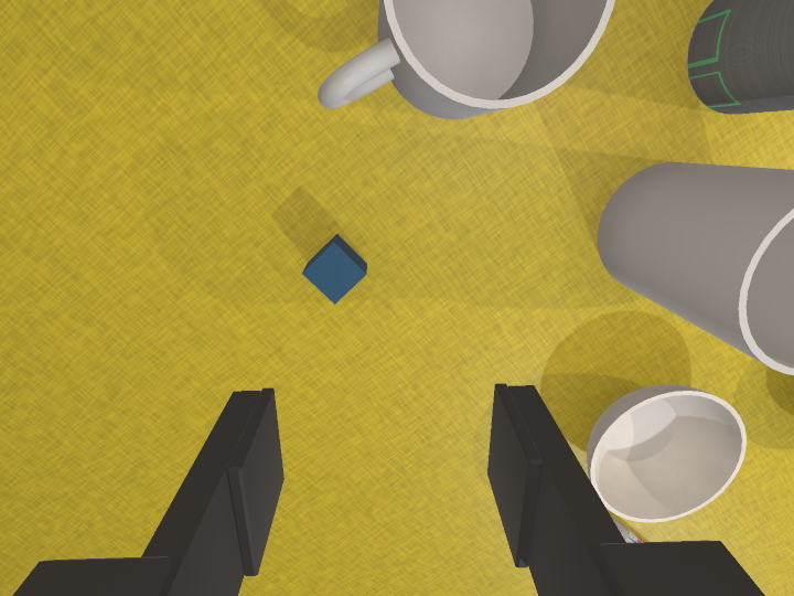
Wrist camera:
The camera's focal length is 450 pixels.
> My hand camera: how far up or down to the mug @ (471, 53) from my aim, in centimetres? A rough figure will do.
10 cm up
> In the wrist cam view, is point (568, 43) up or down from where the gripper points, and by how much, in centimetres? A rough figure will do.
9 cm up
> The mug @ (471, 53) is to the right of the end effector, true?
Yep
> Project the fingertip-to-mug @ (710, 251) vector onto the approach axis: how long is it, in centimetres? A rough figure will do.
About 10 cm
> Which one's closer to the fingers, the block @ (335, 268) or the bowl @ (664, 453)?
The block
> Am I supposed to move up or down in my camera frame to point at the mug @ (710, 251)?
Up
